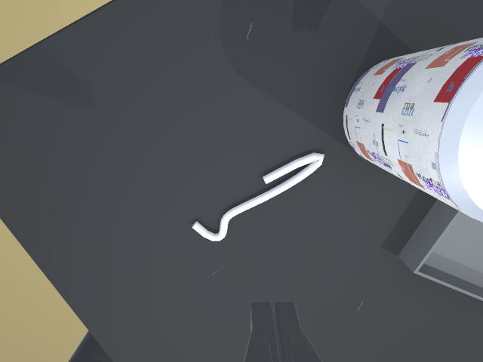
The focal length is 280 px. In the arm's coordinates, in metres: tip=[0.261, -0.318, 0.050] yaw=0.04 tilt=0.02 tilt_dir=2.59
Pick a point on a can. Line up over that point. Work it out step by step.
Can: at (425, 121)
Where the gripper would land: (254, 184)
Offset right in the image ~ 0.062 m
Offset up in the image ~ 0.058 m
Image right, in the arm's axes = (cos(yaw), sin(yaw)) = (cos(0.04), sin(0.04)) = (0.999, 0.040)
Image up, in the arm's axes = (-sin(yaw), cos(yaw)) = (-0.040, 0.999)
Move = offset right * image right + offset up * image up = 0.062 * (0.999, 0.040) + 0.058 * (-0.040, 0.999) = (0.060, 0.060) m
Target = tip + move = (0.261, -0.318) + (0.060, 0.060) = (0.321, -0.258) m
Length of the move = sqrt(0.060**2 + 0.060**2) = 0.085 m
Lined up to begin with (within 0.02 m)? 0.085 >= 0.02, so no
